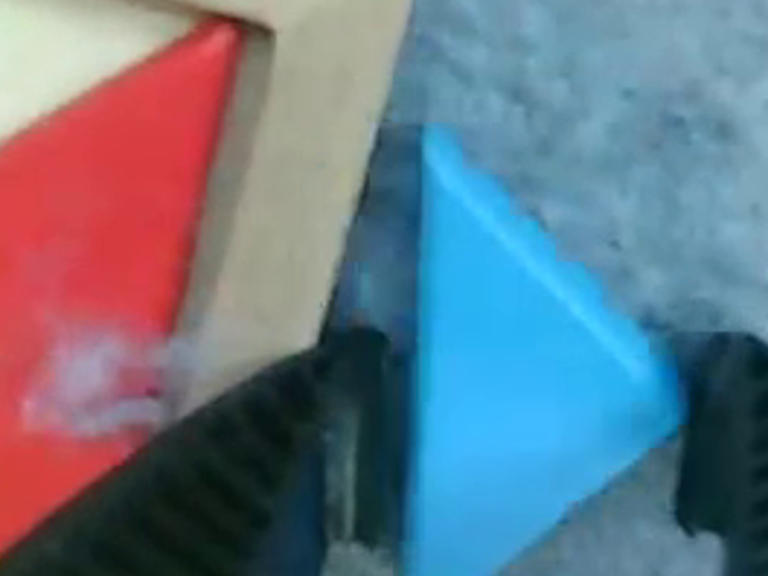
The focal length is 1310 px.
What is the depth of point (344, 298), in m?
0.119
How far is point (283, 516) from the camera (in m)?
0.098
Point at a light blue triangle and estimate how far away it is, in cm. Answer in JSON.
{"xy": [542, 391], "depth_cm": 11.0}
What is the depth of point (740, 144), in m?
0.113
